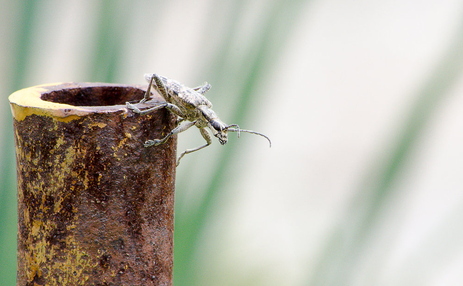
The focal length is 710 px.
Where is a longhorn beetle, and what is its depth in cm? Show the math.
Location: (188, 111)
Opposite edges: (146, 90), (271, 146)
Apparent size = sqrt((271 - 146)^2 + (146 - 90)^2) = 137 px
Actual size: about 2.4 cm
Distance = focal length * actual size / apparent size = 710 * 2.4 / 137 = 12.4 cm
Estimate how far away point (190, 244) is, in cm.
16.8
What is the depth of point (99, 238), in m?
0.11
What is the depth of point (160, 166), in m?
0.11
